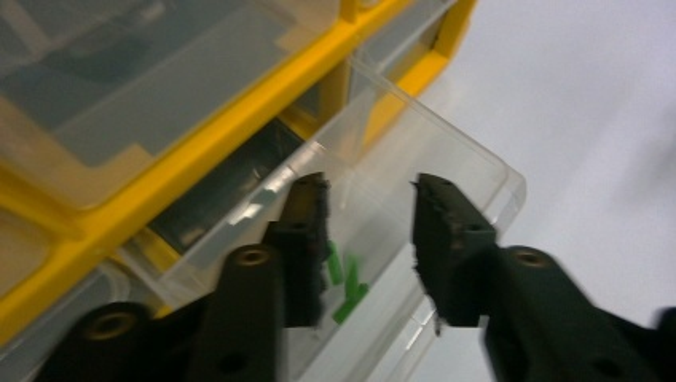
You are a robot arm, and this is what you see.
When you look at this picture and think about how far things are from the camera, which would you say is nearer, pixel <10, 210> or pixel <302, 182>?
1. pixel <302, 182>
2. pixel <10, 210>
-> 2
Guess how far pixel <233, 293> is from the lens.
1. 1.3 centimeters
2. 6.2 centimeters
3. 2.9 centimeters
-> 2
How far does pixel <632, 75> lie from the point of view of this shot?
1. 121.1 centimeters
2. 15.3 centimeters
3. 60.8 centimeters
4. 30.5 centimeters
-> 4
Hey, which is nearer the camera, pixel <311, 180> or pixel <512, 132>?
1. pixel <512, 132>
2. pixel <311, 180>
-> 2
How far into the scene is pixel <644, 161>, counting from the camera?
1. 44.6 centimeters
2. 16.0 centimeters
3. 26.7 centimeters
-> 3
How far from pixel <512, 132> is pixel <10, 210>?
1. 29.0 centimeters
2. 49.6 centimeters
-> 1
